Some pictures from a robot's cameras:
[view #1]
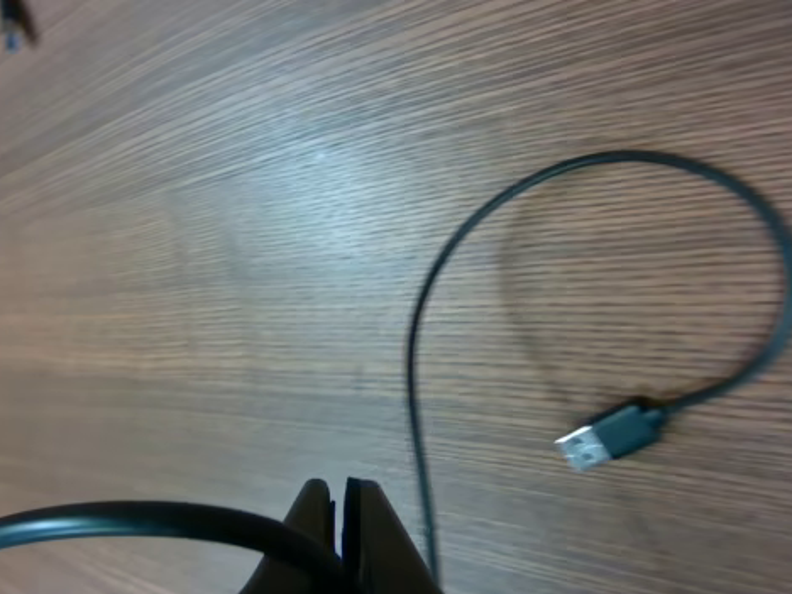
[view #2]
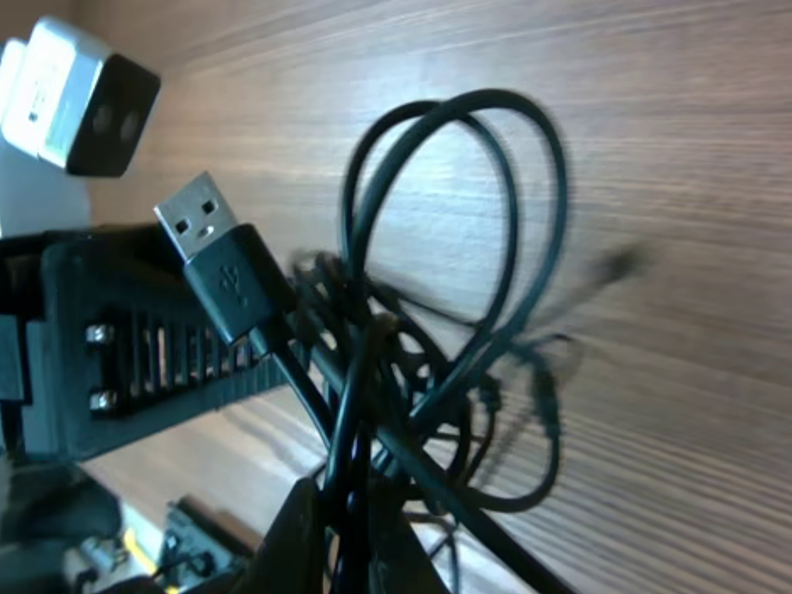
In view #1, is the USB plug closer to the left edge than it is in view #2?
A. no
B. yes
A

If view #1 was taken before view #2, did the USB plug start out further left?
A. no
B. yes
A

